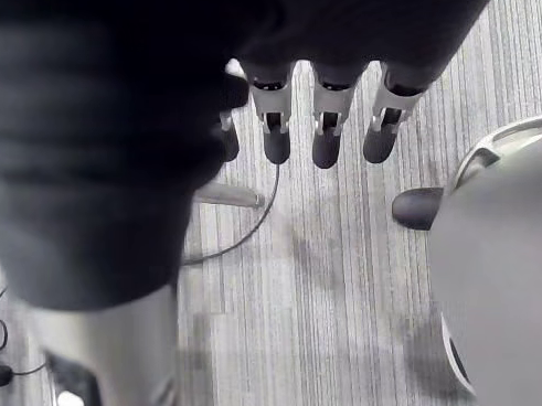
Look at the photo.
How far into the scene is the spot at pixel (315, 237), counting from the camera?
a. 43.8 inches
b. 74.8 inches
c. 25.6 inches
c. 25.6 inches
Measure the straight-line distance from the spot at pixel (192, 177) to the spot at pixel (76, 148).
0.7 inches
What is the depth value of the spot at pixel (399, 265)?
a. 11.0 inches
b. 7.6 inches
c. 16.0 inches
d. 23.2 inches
d. 23.2 inches
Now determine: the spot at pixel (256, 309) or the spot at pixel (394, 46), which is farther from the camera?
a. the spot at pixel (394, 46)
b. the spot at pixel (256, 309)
b. the spot at pixel (256, 309)
